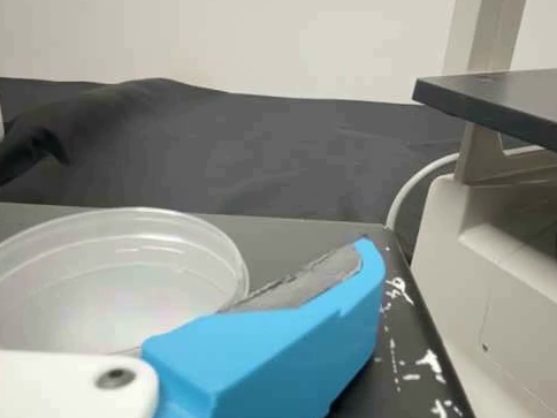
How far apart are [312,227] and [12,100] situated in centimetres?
102.8

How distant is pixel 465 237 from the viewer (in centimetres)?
29.5

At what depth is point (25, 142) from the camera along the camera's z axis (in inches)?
24.32

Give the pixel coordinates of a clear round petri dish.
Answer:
(92, 279)

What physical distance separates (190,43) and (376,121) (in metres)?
0.509

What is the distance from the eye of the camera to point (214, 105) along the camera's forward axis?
100.3 cm

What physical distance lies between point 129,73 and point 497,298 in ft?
3.759

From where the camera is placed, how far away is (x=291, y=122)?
922mm

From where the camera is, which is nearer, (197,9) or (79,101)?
(79,101)

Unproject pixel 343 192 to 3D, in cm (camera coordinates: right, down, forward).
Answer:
(8.5, -2.1, 65.1)

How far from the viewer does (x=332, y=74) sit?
116.5 cm

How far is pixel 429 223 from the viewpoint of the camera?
0.316 metres

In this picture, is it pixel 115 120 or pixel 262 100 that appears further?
pixel 262 100

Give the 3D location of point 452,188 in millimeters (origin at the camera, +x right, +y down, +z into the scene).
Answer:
(104, -12, 296)

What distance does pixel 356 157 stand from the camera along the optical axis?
0.769 meters

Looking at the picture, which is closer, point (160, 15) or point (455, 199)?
point (455, 199)

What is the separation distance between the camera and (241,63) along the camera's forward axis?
1185mm

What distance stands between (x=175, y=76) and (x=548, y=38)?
825mm
